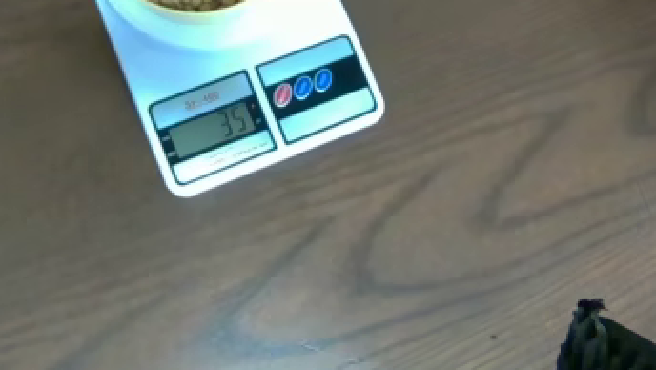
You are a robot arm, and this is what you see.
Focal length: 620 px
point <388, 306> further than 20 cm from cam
yep
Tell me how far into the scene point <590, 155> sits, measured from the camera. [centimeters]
roughly 45.0 cm
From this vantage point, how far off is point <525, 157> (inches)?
roughly 17.4 in
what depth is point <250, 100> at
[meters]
roughly 0.392 m
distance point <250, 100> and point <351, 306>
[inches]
roughly 5.7 in
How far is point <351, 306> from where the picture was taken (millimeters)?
roughly 401 mm
